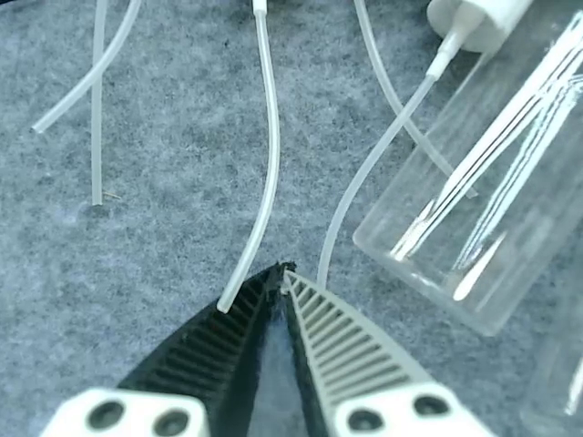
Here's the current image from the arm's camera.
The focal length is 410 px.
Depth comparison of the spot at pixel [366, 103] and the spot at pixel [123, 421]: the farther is the spot at pixel [366, 103].
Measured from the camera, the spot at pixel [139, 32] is 14 centimeters away.
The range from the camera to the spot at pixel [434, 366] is 13 centimeters.
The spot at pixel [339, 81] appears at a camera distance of 13 centimeters.
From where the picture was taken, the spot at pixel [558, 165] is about 12 centimeters away.
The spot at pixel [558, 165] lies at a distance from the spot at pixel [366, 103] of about 6 centimeters.
